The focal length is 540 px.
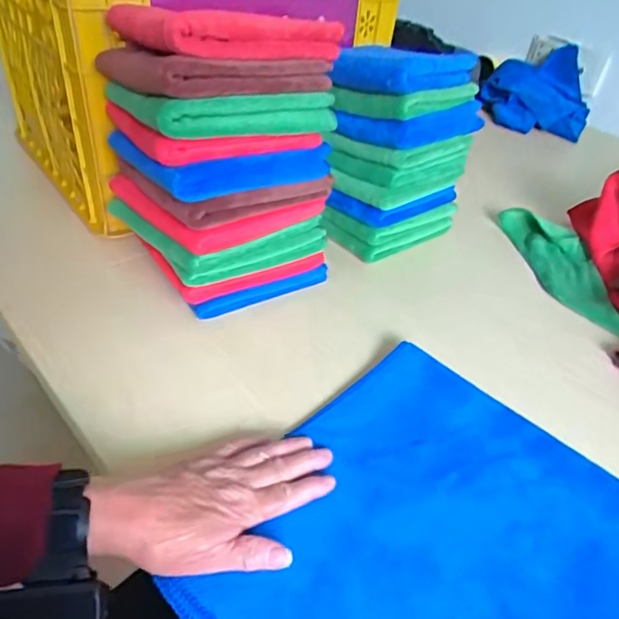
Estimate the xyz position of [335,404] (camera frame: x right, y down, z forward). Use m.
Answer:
(0.024, 0.087, 0.494)

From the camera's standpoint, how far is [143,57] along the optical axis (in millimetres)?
486

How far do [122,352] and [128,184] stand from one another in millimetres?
189

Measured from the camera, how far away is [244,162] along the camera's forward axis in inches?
19.82

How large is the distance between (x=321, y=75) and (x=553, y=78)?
3.057 feet

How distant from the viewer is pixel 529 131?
120.0 cm

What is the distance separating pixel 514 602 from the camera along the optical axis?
1.212 feet

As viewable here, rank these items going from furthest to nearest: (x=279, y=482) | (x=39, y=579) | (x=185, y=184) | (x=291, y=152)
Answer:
(x=291, y=152)
(x=185, y=184)
(x=279, y=482)
(x=39, y=579)

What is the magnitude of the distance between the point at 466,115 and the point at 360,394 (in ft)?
1.317

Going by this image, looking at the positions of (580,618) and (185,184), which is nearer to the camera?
(580,618)

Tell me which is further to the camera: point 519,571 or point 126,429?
point 126,429

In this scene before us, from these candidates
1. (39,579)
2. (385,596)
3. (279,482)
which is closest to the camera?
(39,579)

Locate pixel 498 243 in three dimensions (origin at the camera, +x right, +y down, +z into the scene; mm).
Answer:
(272, -95, 777)

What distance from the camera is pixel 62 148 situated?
725 millimetres

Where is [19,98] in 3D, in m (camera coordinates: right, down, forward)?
(-0.461, -0.335, 0.859)

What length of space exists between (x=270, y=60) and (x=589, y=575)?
484mm

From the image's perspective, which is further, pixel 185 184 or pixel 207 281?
pixel 207 281

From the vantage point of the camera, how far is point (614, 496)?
43.9cm

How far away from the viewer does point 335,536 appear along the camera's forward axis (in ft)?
1.288

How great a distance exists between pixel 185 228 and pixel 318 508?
0.274 meters

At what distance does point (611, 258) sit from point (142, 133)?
627 mm

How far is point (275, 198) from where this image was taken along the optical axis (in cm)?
53.2

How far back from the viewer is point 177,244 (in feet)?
1.696
